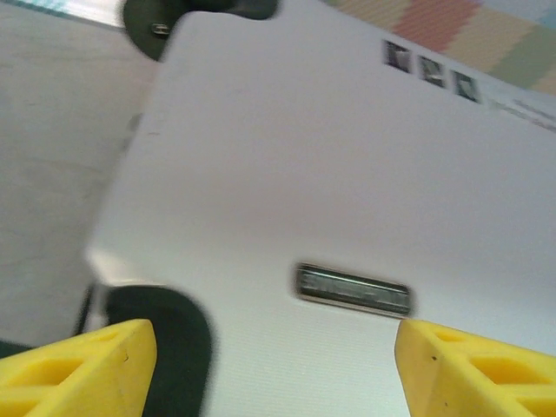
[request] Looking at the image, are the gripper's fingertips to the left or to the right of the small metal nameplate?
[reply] Left.
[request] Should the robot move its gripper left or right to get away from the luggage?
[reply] Left.
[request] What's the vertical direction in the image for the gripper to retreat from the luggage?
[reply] Down.
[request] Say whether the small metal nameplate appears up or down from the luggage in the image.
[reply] Down.
